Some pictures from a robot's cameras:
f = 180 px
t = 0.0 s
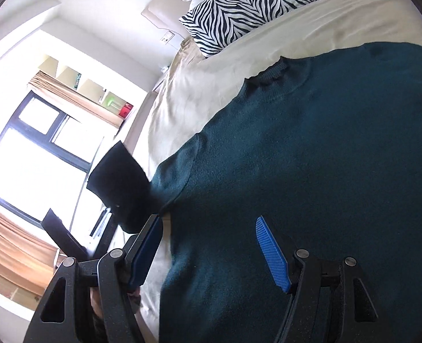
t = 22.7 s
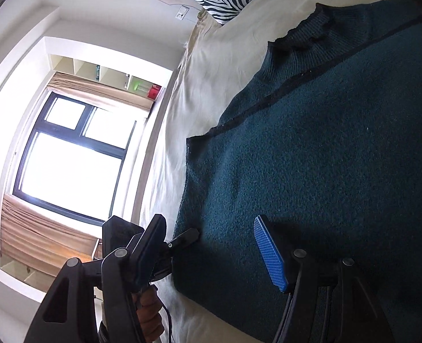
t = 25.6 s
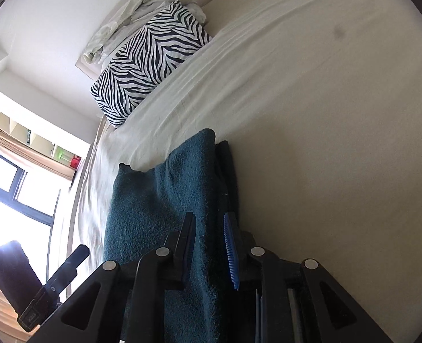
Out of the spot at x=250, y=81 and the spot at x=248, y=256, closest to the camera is the spot at x=248, y=256.
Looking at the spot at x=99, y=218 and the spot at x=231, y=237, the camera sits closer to the spot at x=231, y=237.
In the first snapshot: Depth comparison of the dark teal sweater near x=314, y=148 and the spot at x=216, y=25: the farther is the spot at x=216, y=25.
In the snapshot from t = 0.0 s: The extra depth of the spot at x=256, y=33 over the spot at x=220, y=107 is 0.063 metres.
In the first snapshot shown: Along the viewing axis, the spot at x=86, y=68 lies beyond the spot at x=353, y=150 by 1.420 metres.
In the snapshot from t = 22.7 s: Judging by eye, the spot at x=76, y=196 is 1.938 metres from the camera.
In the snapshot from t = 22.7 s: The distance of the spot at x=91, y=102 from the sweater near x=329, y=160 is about 2.889 metres.
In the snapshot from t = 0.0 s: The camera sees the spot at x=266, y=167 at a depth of 0.248 metres.
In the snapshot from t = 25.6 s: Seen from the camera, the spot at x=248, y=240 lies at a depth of 0.089 metres.
